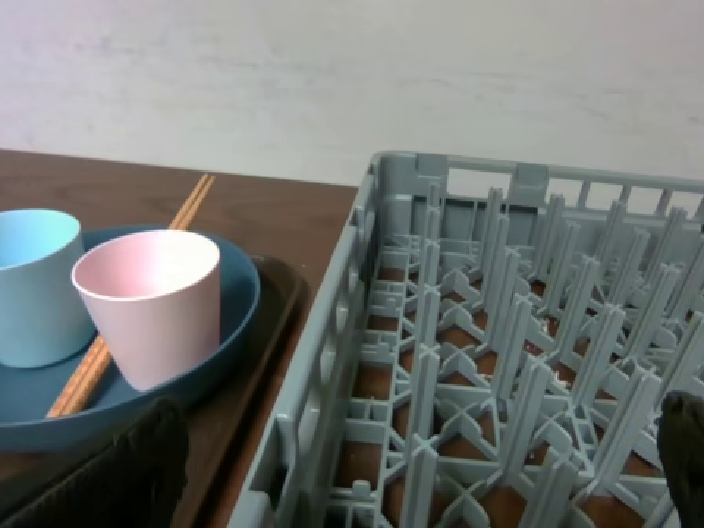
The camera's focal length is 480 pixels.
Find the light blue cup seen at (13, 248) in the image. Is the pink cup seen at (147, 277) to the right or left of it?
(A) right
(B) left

(A)

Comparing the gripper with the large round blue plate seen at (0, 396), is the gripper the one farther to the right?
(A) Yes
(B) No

(A)

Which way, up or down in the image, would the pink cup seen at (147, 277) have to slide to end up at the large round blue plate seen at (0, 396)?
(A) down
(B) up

(A)

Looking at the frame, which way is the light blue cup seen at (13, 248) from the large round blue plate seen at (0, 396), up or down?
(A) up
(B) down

(A)

